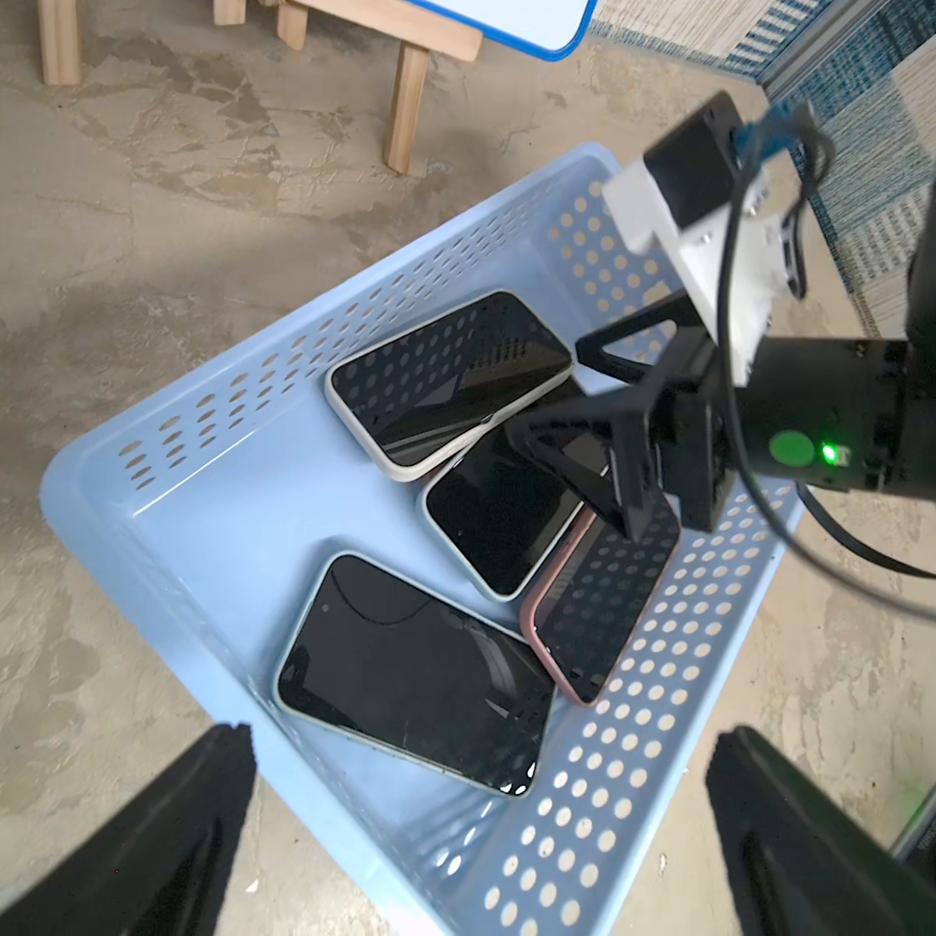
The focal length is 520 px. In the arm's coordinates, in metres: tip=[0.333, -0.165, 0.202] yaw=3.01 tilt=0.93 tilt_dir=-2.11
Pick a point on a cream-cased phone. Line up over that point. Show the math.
Cream-cased phone: pixel (452, 382)
Going straight down, the gripper lands at: (314, 702)
Offset right in the image ≈ 0.057 m
Offset up in the image ≈ 0.157 m
Image right, in the arm's axes = (cos(yaw), sin(yaw)) = (cos(3.01), sin(3.01)) = (-0.991, 0.131)
Image up, in the arm's axes = (-sin(yaw), cos(yaw)) = (-0.131, -0.991)
Move = offset right · image right + offset up · image up = 0.057 · (-0.991, 0.131) + 0.157 · (-0.131, -0.991) = (-0.077, -0.148) m
New position = tip + move = (0.333, -0.165) + (-0.077, -0.148) = (0.256, -0.313) m
Length of the move = √((-0.077)² + (-0.148)²) = 0.167 m
Lined up before the move (within 0.02 m)? 0.167 ≥ 0.02, so no
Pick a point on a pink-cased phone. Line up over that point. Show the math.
Pink-cased phone: pixel (605, 609)
Going straight down, the gripper lands at: (314, 702)
Offset right in the image ≈ 0.162 m
Offset up in the image ≈ 0.044 m
Image right, in the arm's axes = (cos(yaw), sin(yaw)) = (cos(3.01), sin(3.01)) = (-0.991, 0.131)
Image up, in the arm's axes = (-sin(yaw), cos(yaw)) = (-0.131, -0.991)
Move = offset right · image right + offset up · image up = 0.162 · (-0.991, 0.131) + 0.044 · (-0.131, -0.991) = (-0.166, -0.022) m
New position = tip + move = (0.333, -0.165) + (-0.166, -0.022) = (0.167, -0.187) m
Length of the move = √((-0.166)² + (-0.022)²) = 0.167 m
Lined up before the move (within 0.02 m)? 0.167 ≥ 0.02, so no
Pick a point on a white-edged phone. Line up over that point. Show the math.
White-edged phone: pixel (501, 511)
Going straight down, the gripper lands at: (314, 702)
Offset right in the image ≈ 0.088 m
Offset up in the image ≈ 0.089 m
Image right, in the arm's axes = (cos(yaw), sin(yaw)) = (cos(3.01), sin(3.01)) = (-0.991, 0.131)
Image up, in the arm's axes = (-sin(yaw), cos(yaw)) = (-0.131, -0.991)
Move = offset right · image right + offset up · image up = 0.088 · (-0.991, 0.131) + 0.089 · (-0.131, -0.991) = (-0.099, -0.077) m
New position = tip + move = (0.333, -0.165) + (-0.099, -0.077) = (0.234, -0.242) m
Length of the move = √((-0.099)² + (-0.077)²) = 0.125 m
Lined up before the move (within 0.02 m)? 0.125 ≥ 0.02, so no
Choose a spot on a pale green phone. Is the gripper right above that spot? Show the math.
Pale green phone: pixel (410, 640)
Going straight down, the gripper lands at: (314, 702)
Offset right in the image ≈ 0.044 m
Offset up in the image ≈ 0.026 m
Image right, in the arm's axes = (cos(yaw), sin(yaw)) = (cos(3.01), sin(3.01)) = (-0.991, 0.131)
Image up, in the arm's axes = (-sin(yaw), cos(yaw)) = (-0.131, -0.991)
Move = offset right · image right + offset up · image up = 0.044 · (-0.991, 0.131) + 0.026 · (-0.131, -0.991) = (-0.047, -0.020) m
New position = tip + move = (0.333, -0.165) + (-0.047, -0.020) = (0.286, -0.185) m
Length of the move = √((-0.047)² + (-0.020)²) = 0.051 m
Lined up (within 0.02 m)? 0.051 ≥ 0.02, so no
